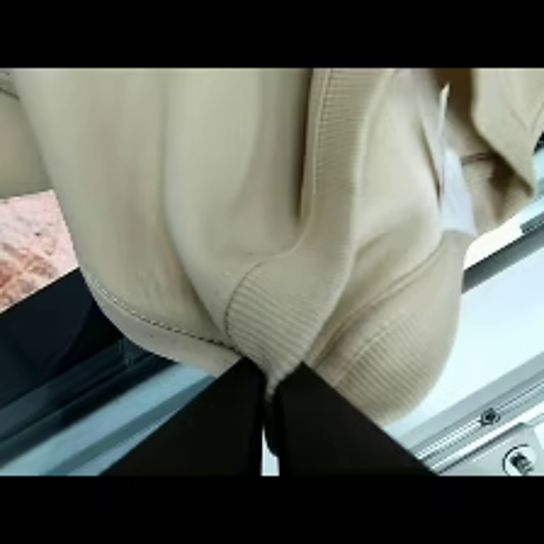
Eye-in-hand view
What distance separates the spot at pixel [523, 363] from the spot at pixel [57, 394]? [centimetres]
23.3
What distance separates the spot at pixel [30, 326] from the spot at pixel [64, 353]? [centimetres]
1.9
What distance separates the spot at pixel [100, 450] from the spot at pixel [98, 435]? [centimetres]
0.8
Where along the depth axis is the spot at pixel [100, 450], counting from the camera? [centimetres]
28.5
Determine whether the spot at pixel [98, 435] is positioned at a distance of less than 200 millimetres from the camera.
Nope.
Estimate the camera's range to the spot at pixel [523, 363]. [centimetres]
30.1
